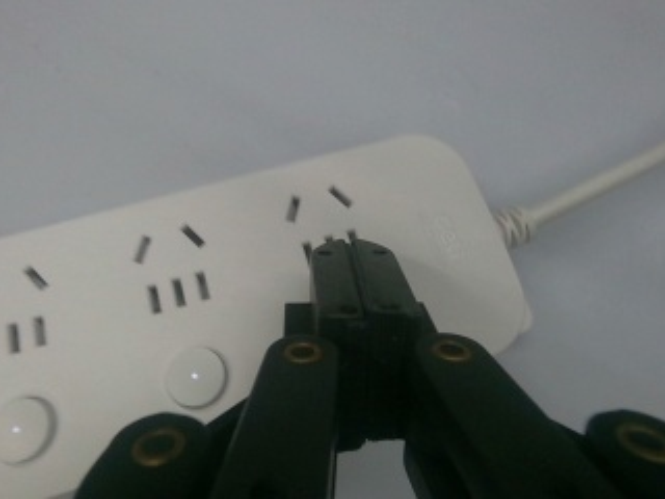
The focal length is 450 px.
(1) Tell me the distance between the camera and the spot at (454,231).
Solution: ~5.0 inches
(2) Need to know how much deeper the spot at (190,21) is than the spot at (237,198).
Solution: ~2.2 inches
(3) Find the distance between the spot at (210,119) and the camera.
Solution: ~6.5 inches
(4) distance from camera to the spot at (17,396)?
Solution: ~4.0 inches
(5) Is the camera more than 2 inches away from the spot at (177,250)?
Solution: Yes
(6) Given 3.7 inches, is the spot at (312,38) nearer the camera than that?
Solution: No
